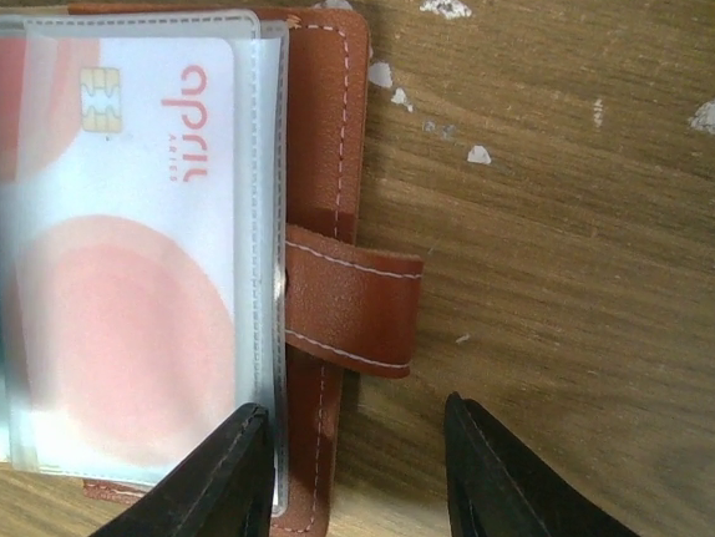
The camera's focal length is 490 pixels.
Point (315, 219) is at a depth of 3 inches.
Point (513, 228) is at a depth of 3 inches.
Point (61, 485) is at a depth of 5 inches.
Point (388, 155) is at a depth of 4 inches.
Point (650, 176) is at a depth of 3 inches.
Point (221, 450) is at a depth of 3 inches.
